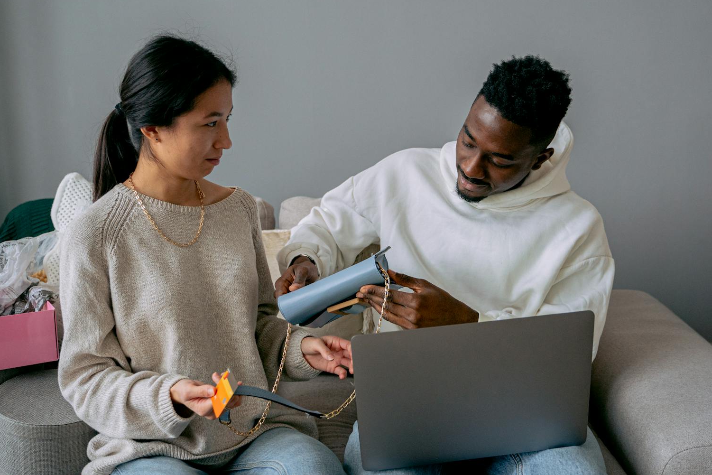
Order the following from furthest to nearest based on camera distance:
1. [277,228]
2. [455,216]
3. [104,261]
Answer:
[277,228], [455,216], [104,261]

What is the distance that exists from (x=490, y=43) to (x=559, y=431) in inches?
64.1

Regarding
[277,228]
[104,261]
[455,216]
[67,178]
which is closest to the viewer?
[104,261]

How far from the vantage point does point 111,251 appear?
1.09 meters

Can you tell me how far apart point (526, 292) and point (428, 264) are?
24cm

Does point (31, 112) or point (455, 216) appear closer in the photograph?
point (455, 216)

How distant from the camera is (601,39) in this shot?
2.35m

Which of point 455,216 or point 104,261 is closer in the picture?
point 104,261

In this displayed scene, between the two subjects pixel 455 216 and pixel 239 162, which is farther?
pixel 239 162

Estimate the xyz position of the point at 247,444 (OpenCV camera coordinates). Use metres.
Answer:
(-0.20, 0.38, 1.19)

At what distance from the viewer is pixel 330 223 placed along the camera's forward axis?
155 cm

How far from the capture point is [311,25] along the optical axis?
89.9 inches

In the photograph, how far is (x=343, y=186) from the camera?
1.61 m

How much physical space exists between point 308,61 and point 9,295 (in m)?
1.33

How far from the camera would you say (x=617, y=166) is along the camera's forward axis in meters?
2.46

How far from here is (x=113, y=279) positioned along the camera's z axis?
1.08m

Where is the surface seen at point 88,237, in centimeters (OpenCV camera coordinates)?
(-44, 0, 108)

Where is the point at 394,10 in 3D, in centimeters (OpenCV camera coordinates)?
(14, -83, 229)

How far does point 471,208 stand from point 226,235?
0.59 meters

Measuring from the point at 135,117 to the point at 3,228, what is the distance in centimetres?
120

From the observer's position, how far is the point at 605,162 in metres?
2.45

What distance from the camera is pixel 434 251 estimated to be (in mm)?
1498

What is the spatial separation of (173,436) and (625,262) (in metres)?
2.07
